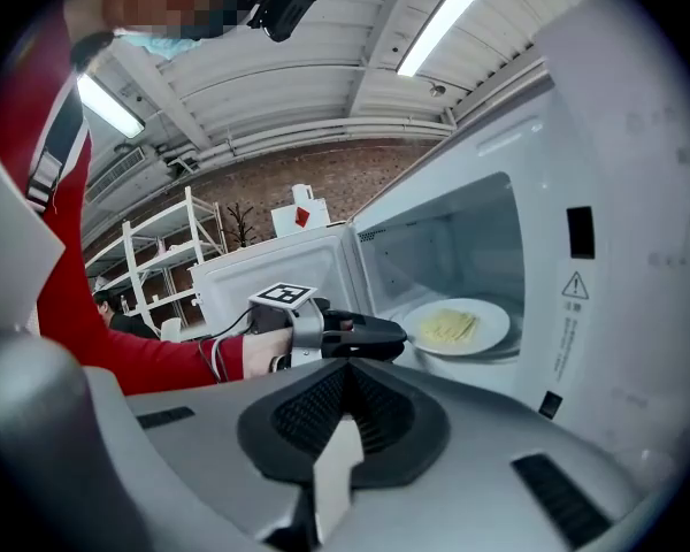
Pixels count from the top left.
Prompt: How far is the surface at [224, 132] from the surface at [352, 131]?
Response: My estimate is 1.48 m.

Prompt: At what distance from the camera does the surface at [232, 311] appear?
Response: Looks like 0.30 m.

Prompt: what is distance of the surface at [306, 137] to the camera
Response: 1.59 m, roughly.

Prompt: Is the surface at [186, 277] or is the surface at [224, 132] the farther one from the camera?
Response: Farther: the surface at [186, 277]

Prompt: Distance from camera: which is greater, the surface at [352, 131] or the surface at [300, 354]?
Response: The surface at [352, 131], it's more distant.

